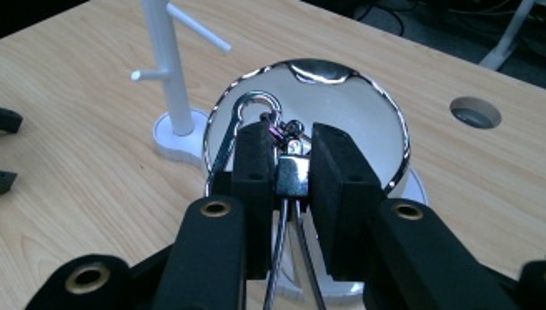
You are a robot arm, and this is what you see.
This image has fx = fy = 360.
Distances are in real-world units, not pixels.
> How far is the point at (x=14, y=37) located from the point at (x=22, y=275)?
37.0 centimeters.
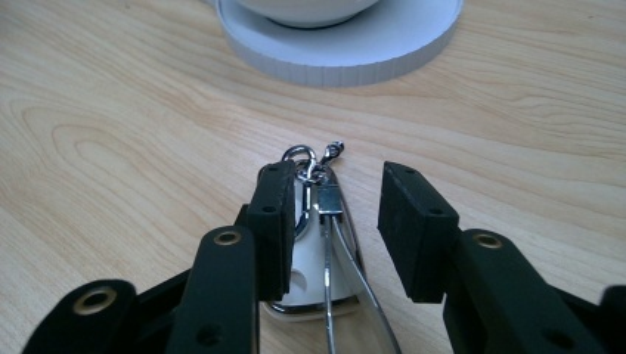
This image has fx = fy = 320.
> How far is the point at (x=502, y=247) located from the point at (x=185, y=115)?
17.1 centimeters.
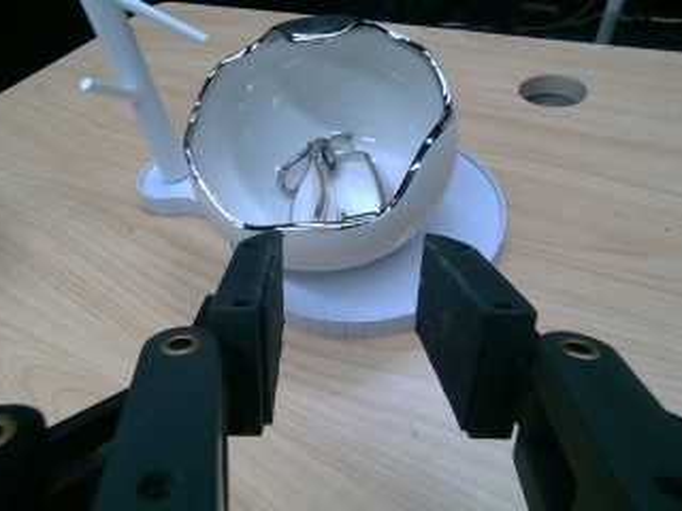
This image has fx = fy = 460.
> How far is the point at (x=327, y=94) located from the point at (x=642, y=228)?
19.8 centimeters.
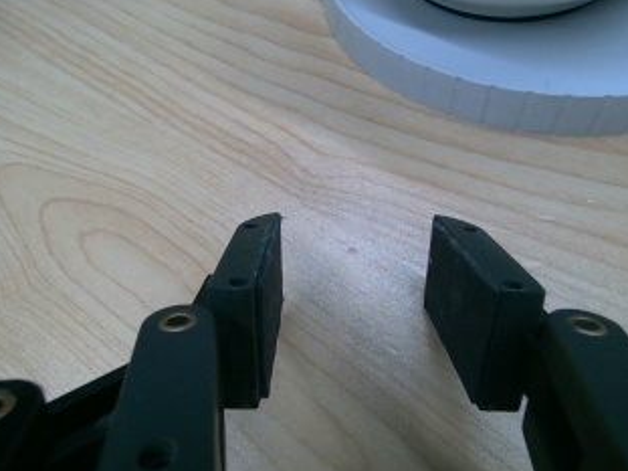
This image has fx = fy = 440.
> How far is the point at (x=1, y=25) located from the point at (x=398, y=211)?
20.7 centimeters.
